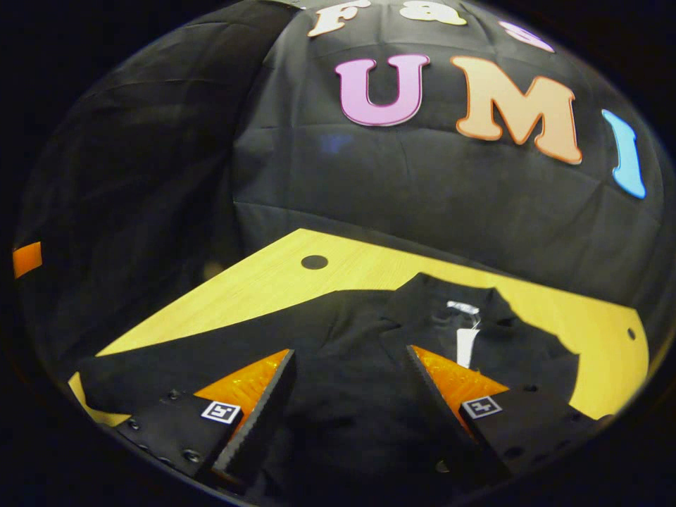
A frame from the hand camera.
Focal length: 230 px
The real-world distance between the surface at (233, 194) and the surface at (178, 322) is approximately 846 mm.
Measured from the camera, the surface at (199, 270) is 852 mm away.
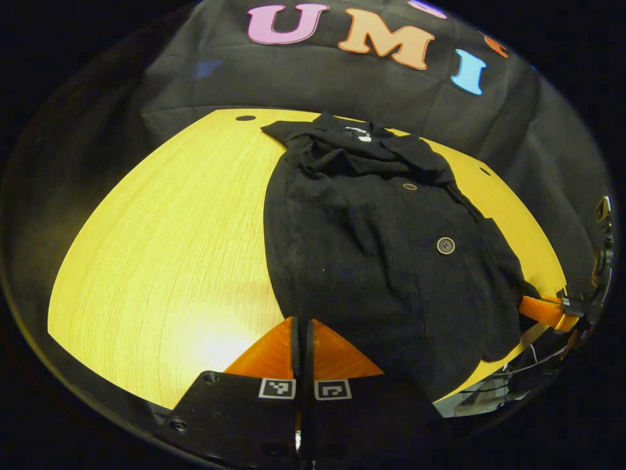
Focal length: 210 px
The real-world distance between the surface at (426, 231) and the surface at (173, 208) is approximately 276 mm.
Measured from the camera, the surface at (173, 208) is 188 mm away.
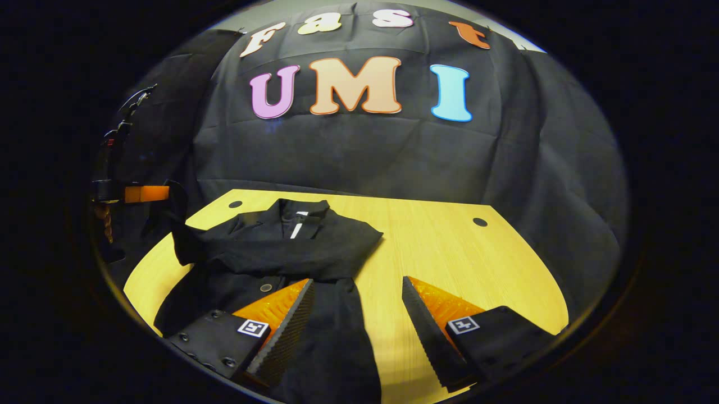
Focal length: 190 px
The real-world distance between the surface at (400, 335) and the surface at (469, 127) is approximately 762 mm.
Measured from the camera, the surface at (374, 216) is 517 mm away.
